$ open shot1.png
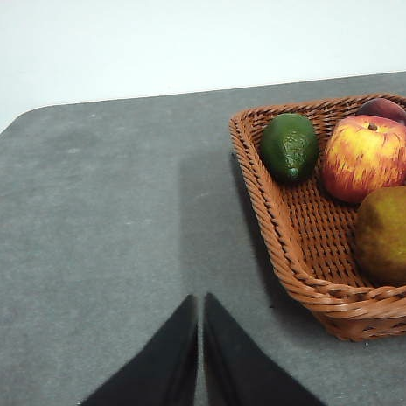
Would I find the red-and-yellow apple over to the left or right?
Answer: Right.
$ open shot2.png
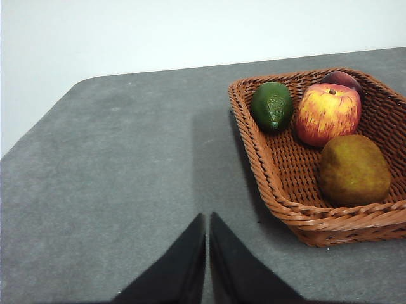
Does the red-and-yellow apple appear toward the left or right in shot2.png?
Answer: Right.
